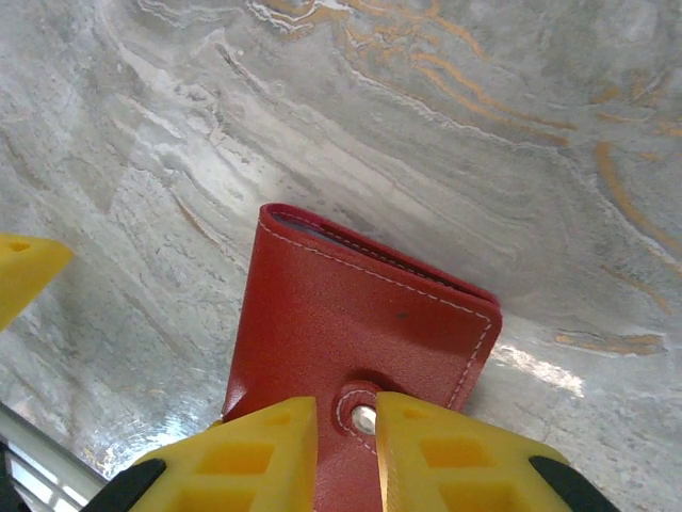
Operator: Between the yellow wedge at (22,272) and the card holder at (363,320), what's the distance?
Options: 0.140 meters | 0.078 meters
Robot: 0.140 meters
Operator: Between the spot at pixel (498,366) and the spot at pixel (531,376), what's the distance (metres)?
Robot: 0.009 meters
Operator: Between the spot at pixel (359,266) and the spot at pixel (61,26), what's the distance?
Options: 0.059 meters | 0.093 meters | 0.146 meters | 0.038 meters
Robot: 0.146 meters
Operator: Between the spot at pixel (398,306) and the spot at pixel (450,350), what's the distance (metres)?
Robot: 0.018 meters
